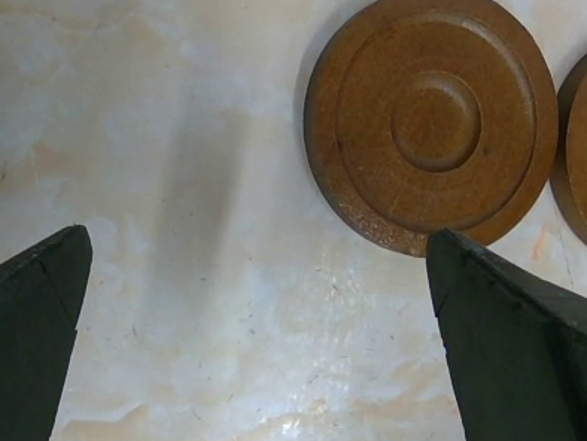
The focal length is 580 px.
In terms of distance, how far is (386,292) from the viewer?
0.806ft

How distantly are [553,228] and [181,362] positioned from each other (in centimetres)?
17.1

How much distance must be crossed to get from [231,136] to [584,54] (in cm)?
16.5

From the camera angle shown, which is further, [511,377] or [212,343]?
[212,343]

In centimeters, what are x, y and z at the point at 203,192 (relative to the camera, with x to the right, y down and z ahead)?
(-3.4, -1.1, 22.0)

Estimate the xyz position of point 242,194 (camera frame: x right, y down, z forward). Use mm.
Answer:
(-20, -10, 224)

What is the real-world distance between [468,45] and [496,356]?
0.160m

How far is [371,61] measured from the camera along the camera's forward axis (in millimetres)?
226

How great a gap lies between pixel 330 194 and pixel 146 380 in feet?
0.325

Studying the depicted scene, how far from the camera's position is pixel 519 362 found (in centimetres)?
10.2

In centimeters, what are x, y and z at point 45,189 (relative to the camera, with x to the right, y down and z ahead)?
(-8.9, -1.1, 20.4)

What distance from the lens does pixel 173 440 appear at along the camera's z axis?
0.227 meters

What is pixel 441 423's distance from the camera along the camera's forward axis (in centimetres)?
25.9

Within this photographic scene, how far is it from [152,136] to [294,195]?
60 millimetres

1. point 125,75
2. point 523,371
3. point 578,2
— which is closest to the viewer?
point 523,371

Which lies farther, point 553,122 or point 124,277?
point 553,122

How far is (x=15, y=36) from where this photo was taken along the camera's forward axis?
19.5 centimetres

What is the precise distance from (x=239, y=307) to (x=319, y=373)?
4.4cm

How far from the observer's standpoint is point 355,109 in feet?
0.742

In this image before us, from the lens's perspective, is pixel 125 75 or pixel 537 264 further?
pixel 537 264

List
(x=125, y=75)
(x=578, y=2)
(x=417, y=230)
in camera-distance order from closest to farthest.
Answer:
(x=125, y=75) < (x=417, y=230) < (x=578, y=2)

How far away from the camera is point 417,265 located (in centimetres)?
24.9

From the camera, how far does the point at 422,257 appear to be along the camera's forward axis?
243 millimetres
